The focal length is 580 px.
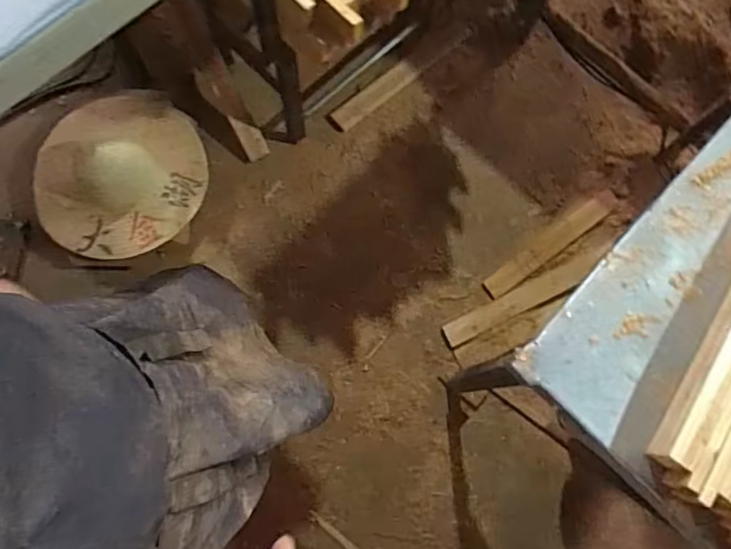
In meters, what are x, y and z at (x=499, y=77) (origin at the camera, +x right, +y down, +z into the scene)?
(0.386, -0.568, 1.663)

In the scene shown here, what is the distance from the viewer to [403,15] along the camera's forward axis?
5.133 feet

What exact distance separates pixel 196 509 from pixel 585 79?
1.55 m

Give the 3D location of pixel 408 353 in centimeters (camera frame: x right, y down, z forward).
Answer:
(11.0, 20.2, 147.3)

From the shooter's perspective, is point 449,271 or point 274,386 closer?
point 274,386

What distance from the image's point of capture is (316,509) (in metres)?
1.38

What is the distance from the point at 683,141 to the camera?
152.2cm

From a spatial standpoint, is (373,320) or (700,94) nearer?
(373,320)

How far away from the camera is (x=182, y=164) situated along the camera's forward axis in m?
1.46

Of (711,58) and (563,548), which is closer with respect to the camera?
(563,548)

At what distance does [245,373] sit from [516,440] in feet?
2.66

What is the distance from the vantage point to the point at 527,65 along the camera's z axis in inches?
66.10

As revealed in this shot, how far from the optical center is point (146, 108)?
1489 mm

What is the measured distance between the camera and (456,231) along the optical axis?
1.57 m

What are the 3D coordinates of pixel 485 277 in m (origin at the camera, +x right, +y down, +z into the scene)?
(0.317, 0.009, 1.527)

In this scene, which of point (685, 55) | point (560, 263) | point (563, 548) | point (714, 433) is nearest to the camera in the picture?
point (714, 433)

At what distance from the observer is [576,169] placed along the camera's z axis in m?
1.61

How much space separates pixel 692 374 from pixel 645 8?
1.33 m

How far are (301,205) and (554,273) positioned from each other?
69.3 cm

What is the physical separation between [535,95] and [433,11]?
0.38m

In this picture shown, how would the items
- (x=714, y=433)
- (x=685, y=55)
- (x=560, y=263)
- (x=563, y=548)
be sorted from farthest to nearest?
(x=685, y=55)
(x=560, y=263)
(x=563, y=548)
(x=714, y=433)

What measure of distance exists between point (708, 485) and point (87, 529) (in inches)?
29.76

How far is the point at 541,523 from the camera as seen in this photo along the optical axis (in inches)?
53.98
